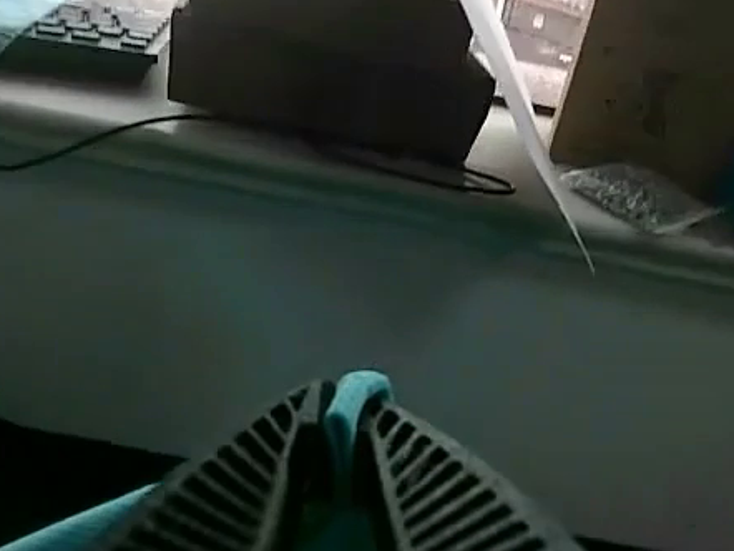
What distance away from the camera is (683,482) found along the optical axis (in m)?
0.560

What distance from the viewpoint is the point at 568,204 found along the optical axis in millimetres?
481

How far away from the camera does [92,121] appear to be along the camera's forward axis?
17.99 inches

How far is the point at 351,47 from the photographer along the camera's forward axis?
46.2cm

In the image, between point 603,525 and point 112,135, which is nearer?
point 112,135

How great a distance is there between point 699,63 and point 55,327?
467 mm

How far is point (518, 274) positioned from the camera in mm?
488

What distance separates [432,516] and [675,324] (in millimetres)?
446

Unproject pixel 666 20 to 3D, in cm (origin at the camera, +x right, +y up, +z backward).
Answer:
(19.2, 16.4, -48.6)

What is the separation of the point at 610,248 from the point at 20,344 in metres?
0.403

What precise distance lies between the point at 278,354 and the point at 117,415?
133 mm

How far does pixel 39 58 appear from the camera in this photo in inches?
20.03

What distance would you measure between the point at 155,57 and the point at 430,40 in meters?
0.188

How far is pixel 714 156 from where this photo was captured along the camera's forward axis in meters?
0.521

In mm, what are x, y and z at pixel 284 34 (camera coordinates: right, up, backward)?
(-50, 148, -461)

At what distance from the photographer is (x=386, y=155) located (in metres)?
0.493

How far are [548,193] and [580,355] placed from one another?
11.6 cm

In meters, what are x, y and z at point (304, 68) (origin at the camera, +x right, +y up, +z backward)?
(-0.039, 0.129, -0.472)

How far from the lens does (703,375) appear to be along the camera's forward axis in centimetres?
51.6
